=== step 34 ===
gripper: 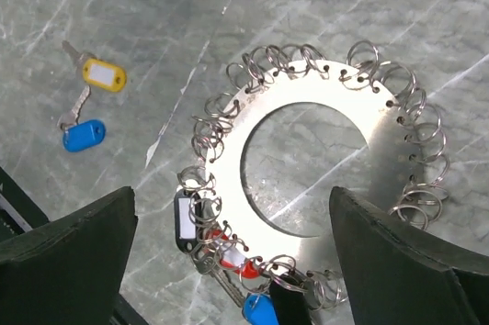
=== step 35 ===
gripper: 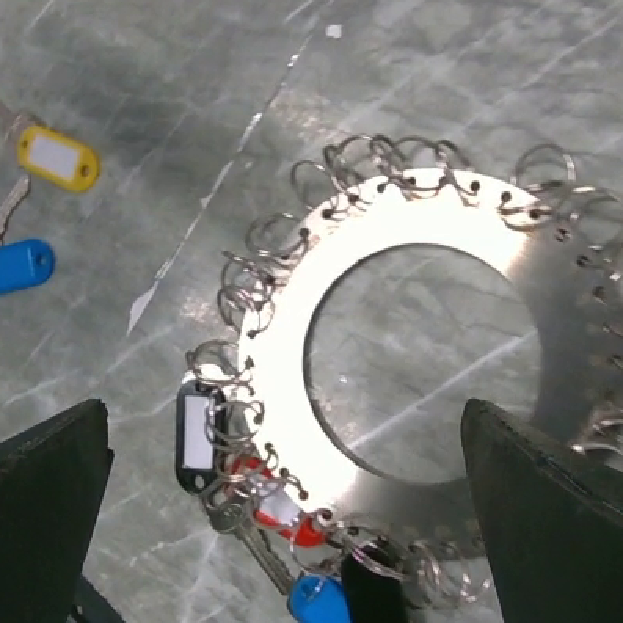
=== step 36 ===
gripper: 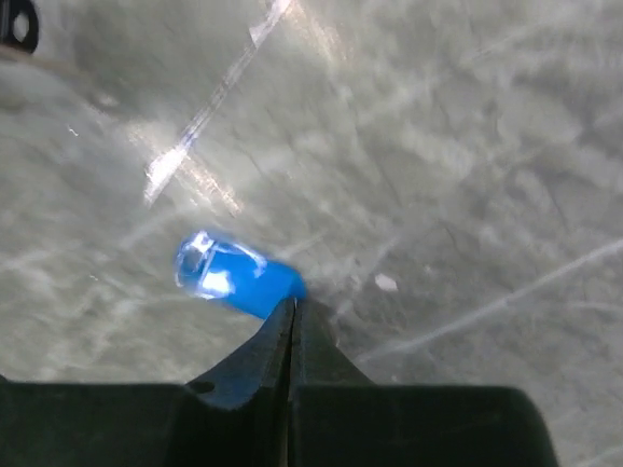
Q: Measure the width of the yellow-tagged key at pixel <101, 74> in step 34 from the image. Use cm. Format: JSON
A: {"value_cm": 2.3}
